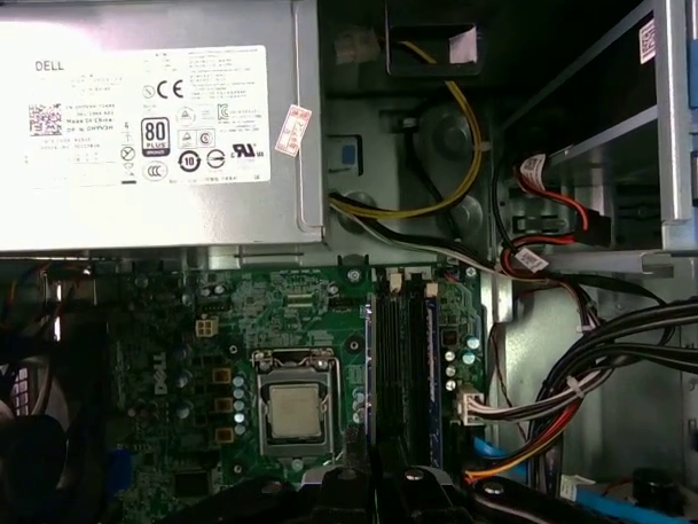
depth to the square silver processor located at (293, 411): 275mm.
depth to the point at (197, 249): 149mm.
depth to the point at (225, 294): 280mm.
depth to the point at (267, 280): 282mm.
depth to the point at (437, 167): 294mm.
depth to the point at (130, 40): 139mm.
